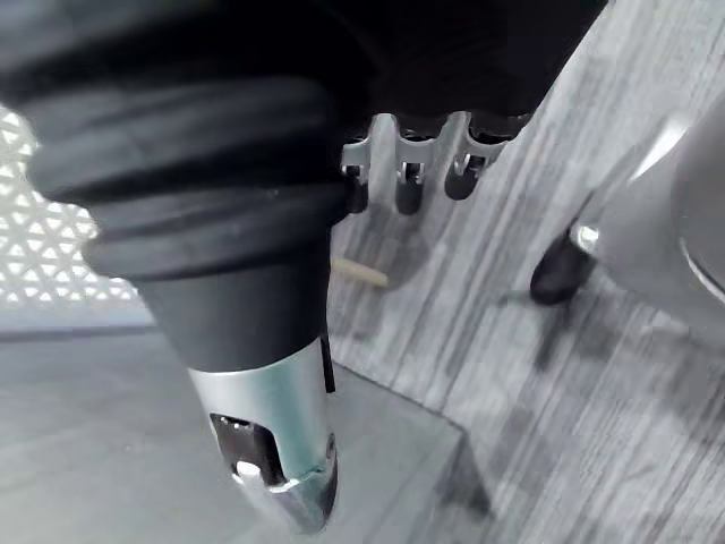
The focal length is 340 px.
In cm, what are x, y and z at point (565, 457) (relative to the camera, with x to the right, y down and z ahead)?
(34.0, 27.5, 54.0)

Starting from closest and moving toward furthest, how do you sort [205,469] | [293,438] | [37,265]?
[293,438], [205,469], [37,265]

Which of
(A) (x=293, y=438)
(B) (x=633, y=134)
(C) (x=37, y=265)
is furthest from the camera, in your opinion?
(B) (x=633, y=134)

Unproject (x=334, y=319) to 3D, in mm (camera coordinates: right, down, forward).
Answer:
(-37, 73, 717)

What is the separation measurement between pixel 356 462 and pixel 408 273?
354 millimetres

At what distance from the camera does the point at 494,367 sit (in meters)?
0.586

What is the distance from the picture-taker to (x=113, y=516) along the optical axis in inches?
9.70

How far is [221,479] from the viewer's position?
0.311 metres

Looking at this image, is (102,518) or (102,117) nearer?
(102,117)

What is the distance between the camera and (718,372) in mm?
462

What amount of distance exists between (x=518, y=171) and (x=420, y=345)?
1.127 ft

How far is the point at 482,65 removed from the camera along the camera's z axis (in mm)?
73

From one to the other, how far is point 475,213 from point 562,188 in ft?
0.441

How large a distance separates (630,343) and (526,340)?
140mm

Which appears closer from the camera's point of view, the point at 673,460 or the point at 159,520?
the point at 159,520

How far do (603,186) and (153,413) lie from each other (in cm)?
68.2

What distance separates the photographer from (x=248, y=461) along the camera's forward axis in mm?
70

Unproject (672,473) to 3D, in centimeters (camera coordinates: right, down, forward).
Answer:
(46.4, 27.4, 48.2)

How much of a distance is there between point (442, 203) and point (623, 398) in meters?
0.417

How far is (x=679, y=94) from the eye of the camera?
478mm

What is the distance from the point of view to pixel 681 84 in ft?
1.566

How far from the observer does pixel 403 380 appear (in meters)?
0.652

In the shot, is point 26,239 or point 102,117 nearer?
point 102,117
